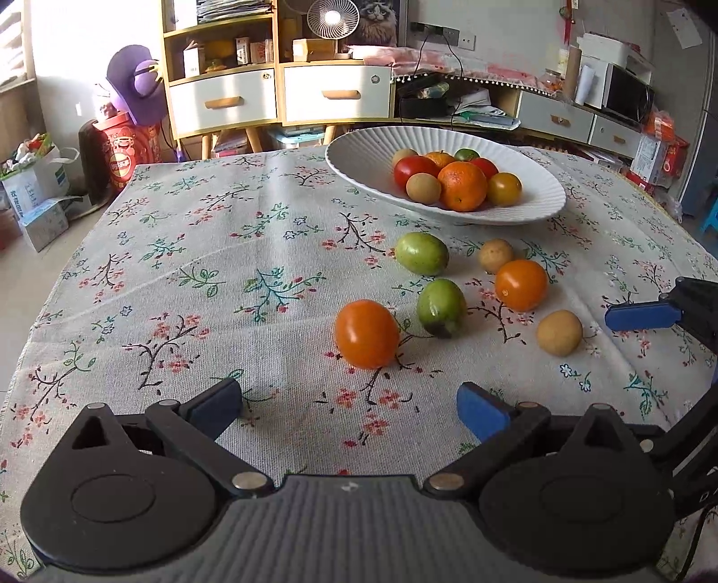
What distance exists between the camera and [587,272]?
21.3cm

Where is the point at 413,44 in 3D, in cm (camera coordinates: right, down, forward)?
(26.0, -106.2, 102.6)

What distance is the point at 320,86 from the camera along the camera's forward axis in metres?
0.917

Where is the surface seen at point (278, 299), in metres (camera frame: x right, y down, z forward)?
(-0.041, -0.004, 0.193)

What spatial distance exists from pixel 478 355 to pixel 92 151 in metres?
1.360

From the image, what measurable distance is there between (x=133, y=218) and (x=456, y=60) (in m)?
1.212

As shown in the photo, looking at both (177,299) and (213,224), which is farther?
(213,224)

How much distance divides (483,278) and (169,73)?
116.0 centimetres

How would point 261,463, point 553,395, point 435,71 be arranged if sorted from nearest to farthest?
point 261,463
point 553,395
point 435,71

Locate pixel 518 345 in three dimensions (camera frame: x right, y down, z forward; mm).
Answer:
(95, 22, 169)

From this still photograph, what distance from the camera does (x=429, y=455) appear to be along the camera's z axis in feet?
0.420

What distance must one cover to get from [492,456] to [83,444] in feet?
0.338

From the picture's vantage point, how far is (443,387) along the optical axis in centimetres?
15.3

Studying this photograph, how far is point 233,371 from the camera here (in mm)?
157

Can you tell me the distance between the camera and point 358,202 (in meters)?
0.268

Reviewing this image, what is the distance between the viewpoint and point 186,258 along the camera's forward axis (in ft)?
0.714

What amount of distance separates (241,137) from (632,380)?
1243 mm

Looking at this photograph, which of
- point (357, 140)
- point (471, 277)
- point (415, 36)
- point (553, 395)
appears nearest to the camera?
point (553, 395)

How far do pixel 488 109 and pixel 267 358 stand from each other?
131.9 cm

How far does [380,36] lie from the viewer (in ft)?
3.263

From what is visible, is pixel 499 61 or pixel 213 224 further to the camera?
pixel 499 61

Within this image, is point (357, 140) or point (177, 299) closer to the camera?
point (177, 299)

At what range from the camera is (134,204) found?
0.287 m
